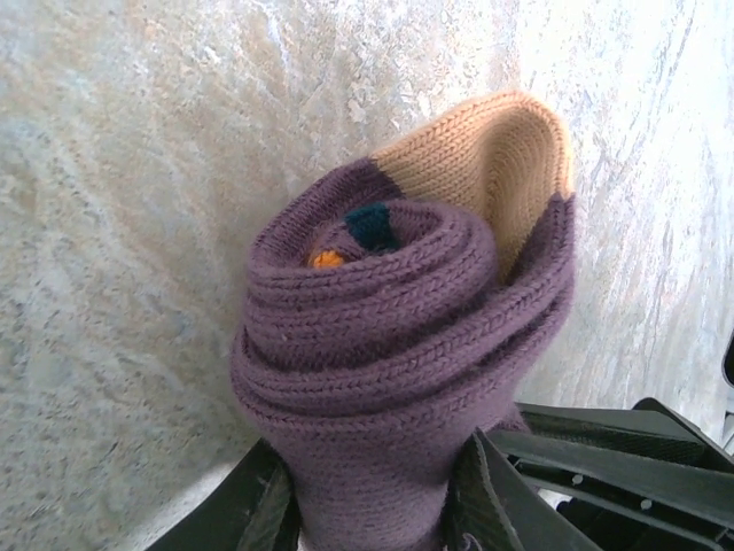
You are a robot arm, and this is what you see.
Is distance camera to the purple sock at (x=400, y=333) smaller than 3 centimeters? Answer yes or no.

No.

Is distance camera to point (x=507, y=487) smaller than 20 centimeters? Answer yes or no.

Yes.

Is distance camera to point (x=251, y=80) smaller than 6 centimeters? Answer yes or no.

No.

